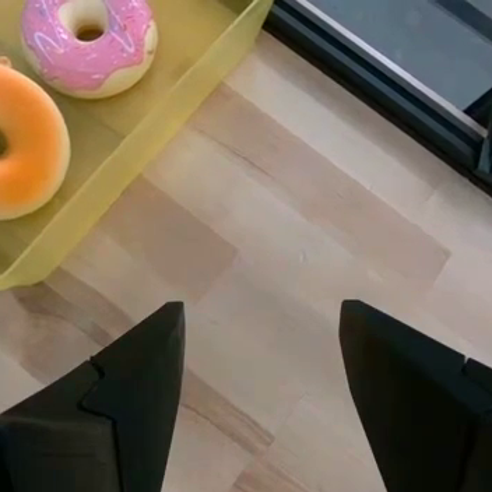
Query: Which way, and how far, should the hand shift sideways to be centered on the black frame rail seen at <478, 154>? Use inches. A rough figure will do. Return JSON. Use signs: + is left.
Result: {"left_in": -6}
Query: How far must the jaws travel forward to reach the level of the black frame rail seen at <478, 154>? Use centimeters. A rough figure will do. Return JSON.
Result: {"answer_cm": 21}
